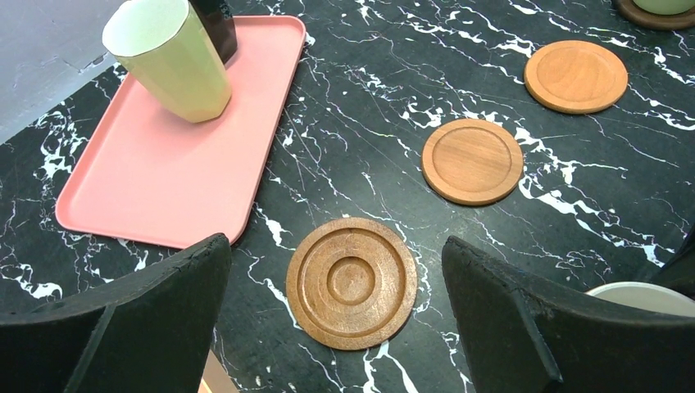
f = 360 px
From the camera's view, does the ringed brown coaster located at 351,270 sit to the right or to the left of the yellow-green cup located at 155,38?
Right.
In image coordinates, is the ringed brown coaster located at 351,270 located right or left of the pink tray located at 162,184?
Right.
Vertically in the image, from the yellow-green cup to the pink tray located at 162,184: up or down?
Down.
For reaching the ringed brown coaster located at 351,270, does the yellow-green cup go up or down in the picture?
Down.
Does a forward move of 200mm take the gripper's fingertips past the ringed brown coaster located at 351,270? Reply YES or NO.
YES.
